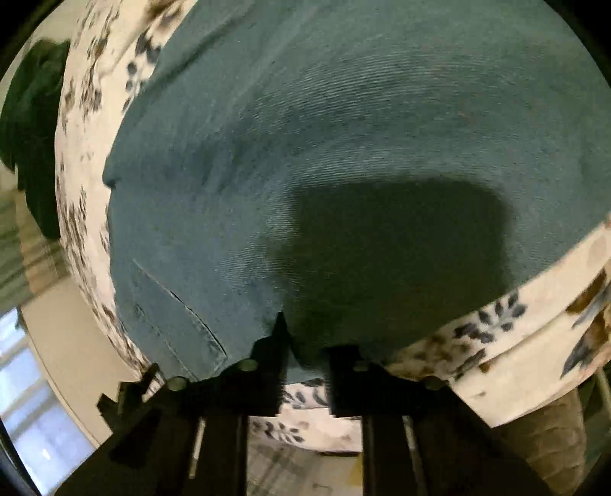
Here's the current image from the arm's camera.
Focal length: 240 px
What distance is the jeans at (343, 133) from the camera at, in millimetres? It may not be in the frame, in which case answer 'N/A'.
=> ~72 mm
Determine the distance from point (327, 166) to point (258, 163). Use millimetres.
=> ~32 mm
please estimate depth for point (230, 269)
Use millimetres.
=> ~120 mm
